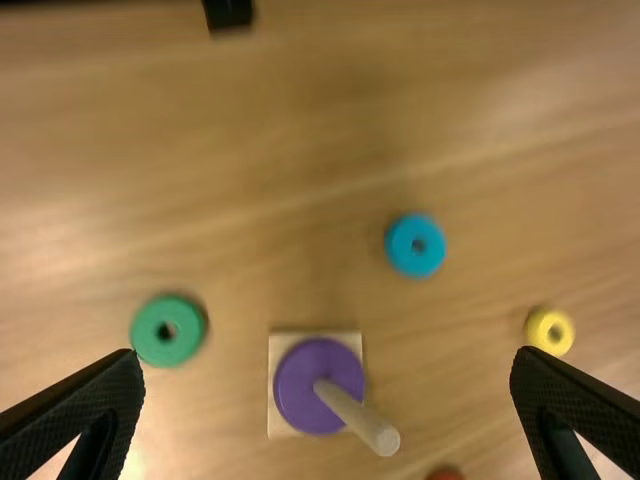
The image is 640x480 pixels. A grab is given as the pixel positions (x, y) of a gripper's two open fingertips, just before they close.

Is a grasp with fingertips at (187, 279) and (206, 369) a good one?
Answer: No

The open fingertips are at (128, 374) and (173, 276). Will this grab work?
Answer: Yes

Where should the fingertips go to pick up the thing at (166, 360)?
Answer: [[160, 286], [180, 377]]

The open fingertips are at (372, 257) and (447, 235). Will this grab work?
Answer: Yes

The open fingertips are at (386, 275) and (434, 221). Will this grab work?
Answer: Yes

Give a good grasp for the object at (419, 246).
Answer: [[397, 210], [425, 285]]

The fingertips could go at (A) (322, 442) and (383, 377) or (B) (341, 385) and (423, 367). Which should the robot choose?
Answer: A

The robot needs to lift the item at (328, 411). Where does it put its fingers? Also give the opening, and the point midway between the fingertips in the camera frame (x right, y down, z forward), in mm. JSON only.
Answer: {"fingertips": [[321, 438], [411, 420]], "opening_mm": 52, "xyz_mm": [24, 104, 211]}

